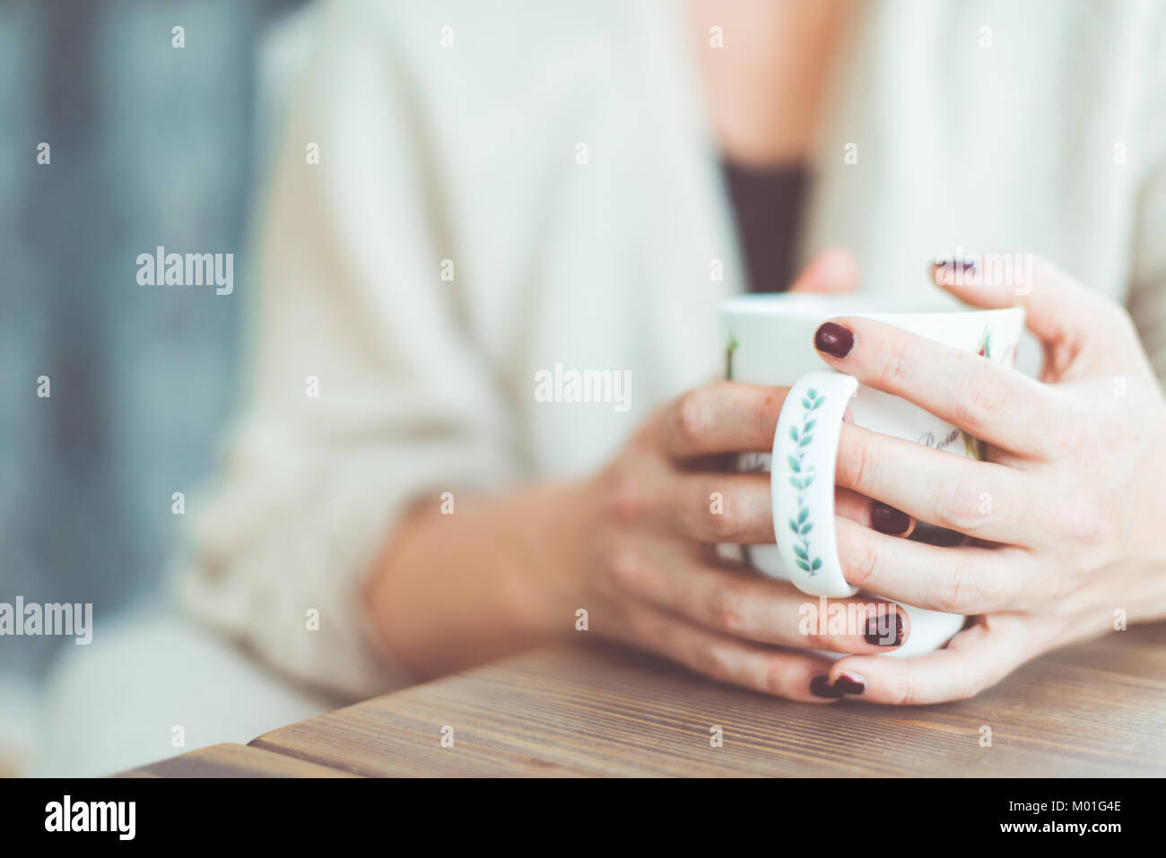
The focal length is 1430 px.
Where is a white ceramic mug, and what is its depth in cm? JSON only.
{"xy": [819, 423], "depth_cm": 39.4}
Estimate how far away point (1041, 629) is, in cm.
45.6
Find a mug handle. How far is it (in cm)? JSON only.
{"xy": [809, 481], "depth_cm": 39.5}
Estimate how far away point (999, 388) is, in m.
0.409
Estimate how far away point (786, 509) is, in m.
0.400
